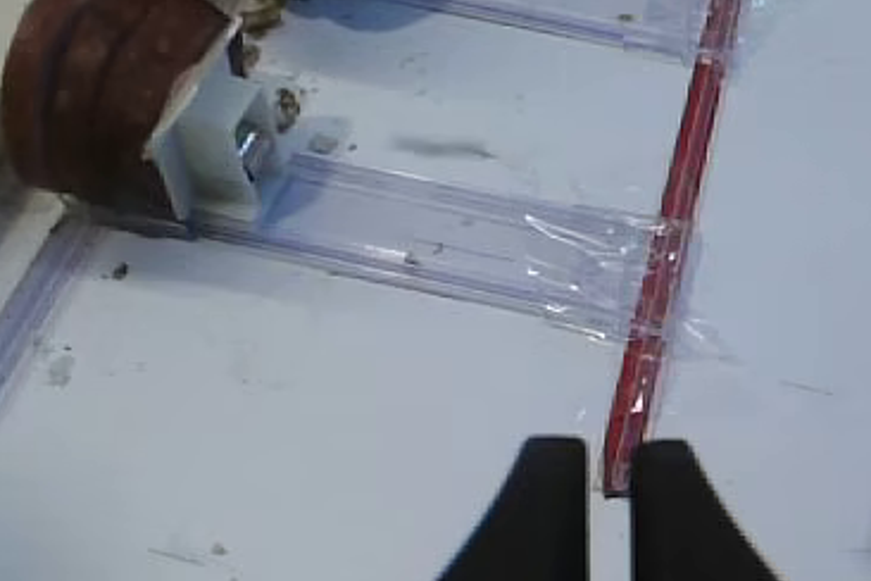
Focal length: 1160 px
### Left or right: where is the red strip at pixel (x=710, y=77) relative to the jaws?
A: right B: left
A

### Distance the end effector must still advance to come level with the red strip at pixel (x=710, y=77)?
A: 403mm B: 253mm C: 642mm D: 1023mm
B

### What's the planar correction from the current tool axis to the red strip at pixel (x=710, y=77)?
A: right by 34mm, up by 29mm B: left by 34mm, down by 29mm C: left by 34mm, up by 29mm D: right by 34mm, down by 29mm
D

